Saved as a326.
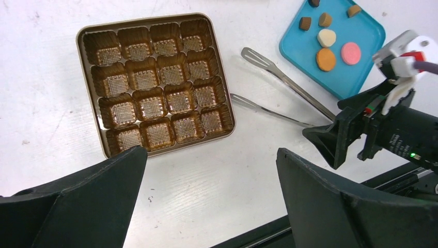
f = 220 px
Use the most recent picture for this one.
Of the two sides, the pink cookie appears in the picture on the right.
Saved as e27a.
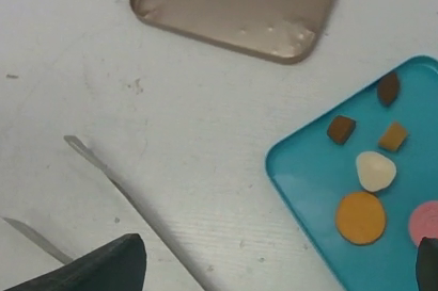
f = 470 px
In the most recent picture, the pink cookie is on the right.
